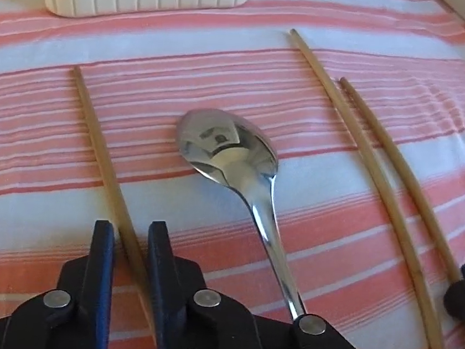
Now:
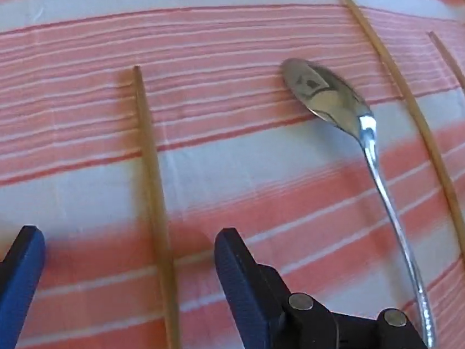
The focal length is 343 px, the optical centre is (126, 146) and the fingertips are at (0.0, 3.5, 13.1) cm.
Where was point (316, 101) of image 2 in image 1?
[217, 156]
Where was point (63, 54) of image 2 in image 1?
out of view
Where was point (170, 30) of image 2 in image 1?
[65, 84]
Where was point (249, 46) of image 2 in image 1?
[150, 97]
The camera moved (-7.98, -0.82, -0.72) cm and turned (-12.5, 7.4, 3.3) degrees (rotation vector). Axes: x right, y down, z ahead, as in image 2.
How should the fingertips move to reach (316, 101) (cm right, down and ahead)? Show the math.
Match in image 1: (217, 156)
Lens distortion: too large to triangulate
Estimated depth ~ 14.9 cm
Right of the camera ~ 9.3 cm
Down from the camera ~ -2.2 cm
From the fingertips = (right, down, depth) - fingertips = (9.3, -2.2, 14.9) - (0.0, 3.5, 13.1) = (9.3, -5.7, 1.8) cm
Between the fingers? no
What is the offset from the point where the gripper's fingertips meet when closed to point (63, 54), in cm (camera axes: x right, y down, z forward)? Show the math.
Match in image 1: out of view, so can't triangulate
Estimated depth ~ 15.8 cm
Right of the camera ~ -3.0 cm
Down from the camera ~ -4.4 cm
From the fingertips = (right, down, depth) - fingertips = (-3.0, -4.4, 15.8) - (0.0, 3.5, 13.1) = (-3.0, -7.9, 2.7) cm
Between the fingers? no
